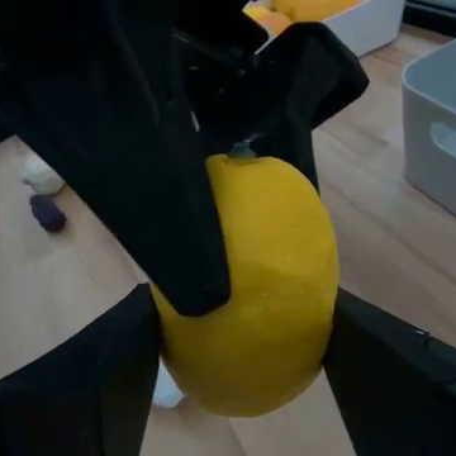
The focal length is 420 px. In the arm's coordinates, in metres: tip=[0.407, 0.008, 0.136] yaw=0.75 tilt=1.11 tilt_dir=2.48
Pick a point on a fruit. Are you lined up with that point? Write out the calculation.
Fruit: pixel (319, 304)
Going straight down, the gripper lands at: (242, 301)
Offset right in the image ≈ 0.019 m
Offset up in the image ≈ -0.011 m
Image right, in the arm's axes = (cos(yaw), sin(yaw)) = (cos(0.75), sin(0.75)) = (0.732, 0.682)
Image up, in the arm's axes = (-sin(yaw), cos(yaw)) = (-0.682, 0.732)
Move = offset right × image right + offset up × image up = 0.019 × (0.732, 0.682) + (-0.011) × (-0.682, 0.732) = (0.021, 0.005) m
New position = tip + move = (0.407, 0.008) + (0.021, 0.005) = (0.428, 0.013) m
Distance to move = √(0.021² + 0.005²) = 0.022 m
Lined up (within 0.02 m)? 0.022 ≥ 0.02, so no
